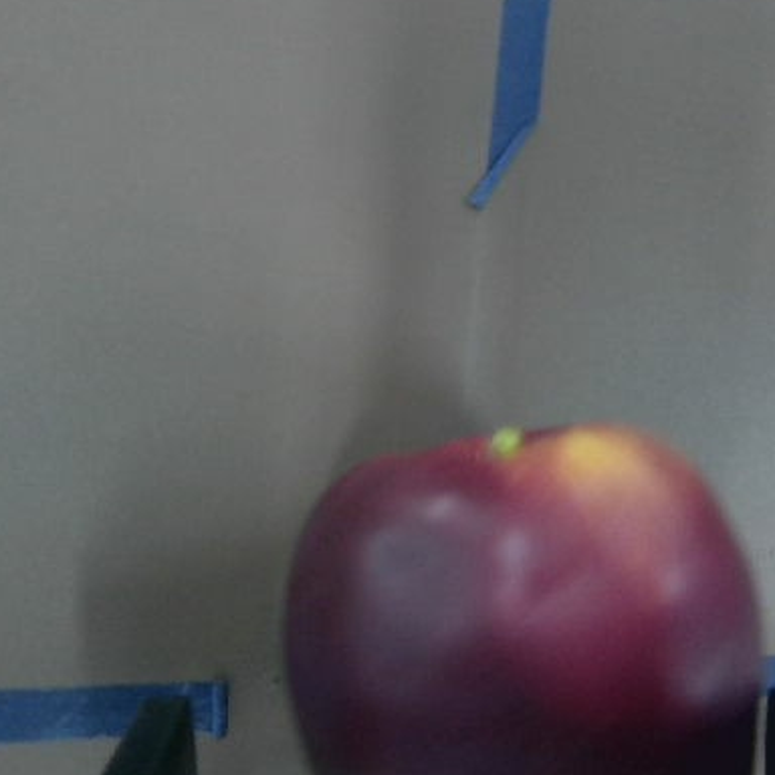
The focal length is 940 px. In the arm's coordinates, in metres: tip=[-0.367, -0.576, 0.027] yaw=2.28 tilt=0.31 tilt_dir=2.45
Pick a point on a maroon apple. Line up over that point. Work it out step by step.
Maroon apple: at (527, 644)
Where the gripper would land: (473, 712)
Offset right in the image ≈ 0.006 m
Offset up in the image ≈ 0.013 m
Image right, in the arm's axes = (cos(yaw), sin(yaw)) = (cos(2.28), sin(2.28)) = (-0.651, 0.759)
Image up, in the arm's axes = (-sin(yaw), cos(yaw)) = (-0.759, -0.651)
Move = offset right · image right + offset up · image up = 0.006 · (-0.651, 0.759) + 0.013 · (-0.759, -0.651) = (-0.014, -0.004) m
Goal = tip + move = (-0.367, -0.576) + (-0.014, -0.004) = (-0.381, -0.580) m
Length of the move = √((-0.014)² + (-0.004)²) = 0.015 m
Already lined up (within 0.02 m)? 0.015 < 0.02, so yes
